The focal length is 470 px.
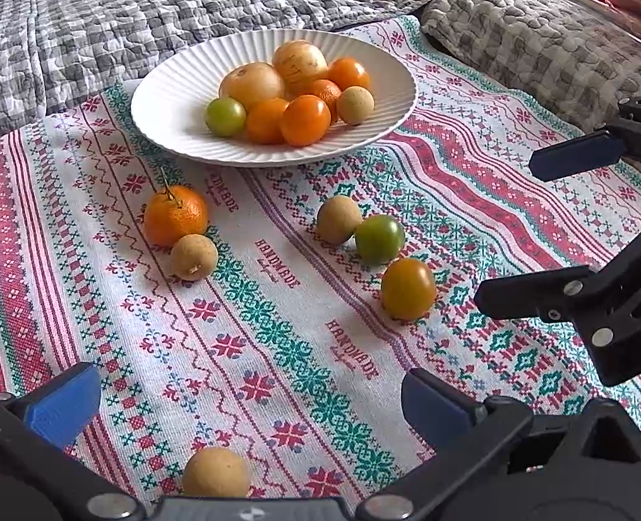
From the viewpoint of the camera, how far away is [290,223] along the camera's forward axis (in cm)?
28.9

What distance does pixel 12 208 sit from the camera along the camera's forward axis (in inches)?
11.40

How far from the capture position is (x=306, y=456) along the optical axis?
0.19 m

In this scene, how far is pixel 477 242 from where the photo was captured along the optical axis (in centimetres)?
27.2

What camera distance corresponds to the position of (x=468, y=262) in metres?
0.26

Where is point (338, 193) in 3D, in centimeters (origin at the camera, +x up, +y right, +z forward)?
(4.3, 1.2, 30.4)

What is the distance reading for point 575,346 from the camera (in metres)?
0.22

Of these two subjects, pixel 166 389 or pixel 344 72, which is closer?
pixel 166 389

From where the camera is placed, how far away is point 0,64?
339 mm

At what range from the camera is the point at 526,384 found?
0.21 m

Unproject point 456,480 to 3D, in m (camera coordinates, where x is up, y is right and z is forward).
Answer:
(-0.034, 0.023, 0.067)

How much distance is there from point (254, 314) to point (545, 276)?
0.15 metres

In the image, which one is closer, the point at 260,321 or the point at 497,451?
the point at 497,451

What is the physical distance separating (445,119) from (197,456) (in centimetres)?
30.3

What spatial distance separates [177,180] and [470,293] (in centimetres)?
19.6

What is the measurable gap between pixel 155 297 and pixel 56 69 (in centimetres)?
28.0

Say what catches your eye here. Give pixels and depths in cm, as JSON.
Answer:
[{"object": "mandarin", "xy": [176, 216], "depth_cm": 25.4}, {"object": "white ribbed plate", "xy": [171, 113], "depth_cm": 32.7}, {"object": "green fruit", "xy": [379, 240], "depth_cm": 25.6}, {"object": "orange-yellow fruit", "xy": [407, 288], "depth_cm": 22.8}, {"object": "tan ball", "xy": [193, 257], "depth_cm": 24.4}, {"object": "cloth", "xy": [265, 334], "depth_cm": 23.3}]

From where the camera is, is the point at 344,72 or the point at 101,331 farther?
the point at 344,72
